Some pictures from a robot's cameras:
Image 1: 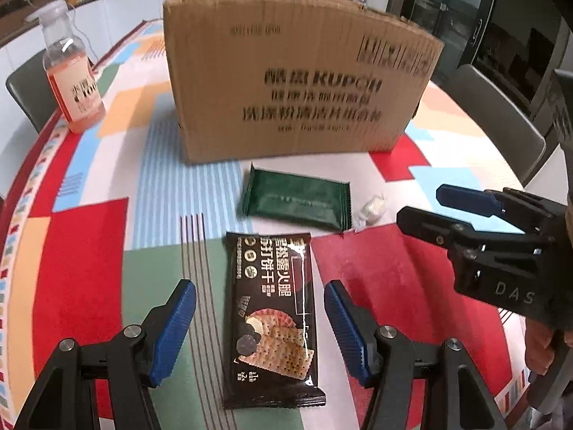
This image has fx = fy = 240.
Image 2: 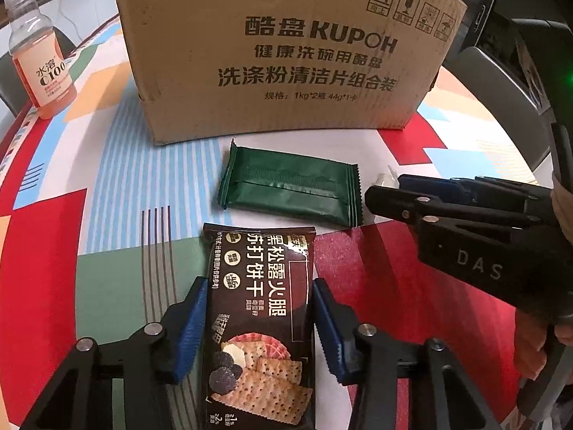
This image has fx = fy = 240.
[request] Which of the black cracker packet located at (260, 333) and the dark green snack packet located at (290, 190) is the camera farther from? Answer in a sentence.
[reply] The dark green snack packet is deeper.
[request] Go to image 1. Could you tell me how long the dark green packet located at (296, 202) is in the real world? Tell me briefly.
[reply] Estimated 9.3cm.
